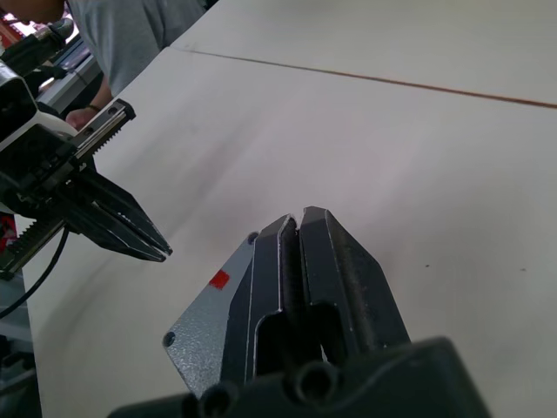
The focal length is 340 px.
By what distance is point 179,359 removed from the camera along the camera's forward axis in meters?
0.106

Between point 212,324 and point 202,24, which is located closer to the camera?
point 212,324

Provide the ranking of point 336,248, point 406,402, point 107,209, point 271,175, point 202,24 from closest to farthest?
point 406,402 → point 336,248 → point 107,209 → point 271,175 → point 202,24

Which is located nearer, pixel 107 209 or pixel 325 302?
pixel 325 302

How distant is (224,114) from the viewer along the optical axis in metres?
0.359

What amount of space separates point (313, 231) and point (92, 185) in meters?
0.159

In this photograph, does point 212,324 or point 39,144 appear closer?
point 212,324

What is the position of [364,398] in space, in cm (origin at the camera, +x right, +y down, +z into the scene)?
(1.2, 2.7, 4.7)

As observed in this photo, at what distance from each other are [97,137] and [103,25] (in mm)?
807

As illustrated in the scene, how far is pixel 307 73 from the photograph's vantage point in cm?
36.2

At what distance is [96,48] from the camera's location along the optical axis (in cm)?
85.6

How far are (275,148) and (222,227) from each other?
87mm

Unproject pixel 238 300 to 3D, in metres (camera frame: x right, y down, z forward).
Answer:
(-0.009, 0.020, 0.072)

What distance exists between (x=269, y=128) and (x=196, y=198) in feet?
0.312

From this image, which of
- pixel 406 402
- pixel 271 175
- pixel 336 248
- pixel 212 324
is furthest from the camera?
pixel 271 175

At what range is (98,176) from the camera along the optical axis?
0.195 m

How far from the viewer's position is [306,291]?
0.070 m

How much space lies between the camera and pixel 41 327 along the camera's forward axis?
246 millimetres

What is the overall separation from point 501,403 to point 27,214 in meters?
0.253

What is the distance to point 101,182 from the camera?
0.191 meters

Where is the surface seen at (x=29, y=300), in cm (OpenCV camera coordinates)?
(-19.8, 7.4, 26.6)

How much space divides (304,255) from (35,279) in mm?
297

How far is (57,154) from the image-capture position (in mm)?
187
